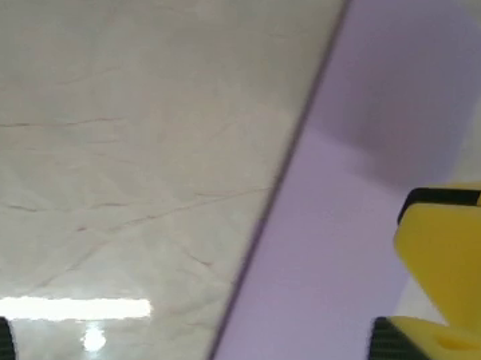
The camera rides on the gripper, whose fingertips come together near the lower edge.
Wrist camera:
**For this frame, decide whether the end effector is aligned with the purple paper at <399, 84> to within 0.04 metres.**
nope

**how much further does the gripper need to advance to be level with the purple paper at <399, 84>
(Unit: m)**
0.130 metres

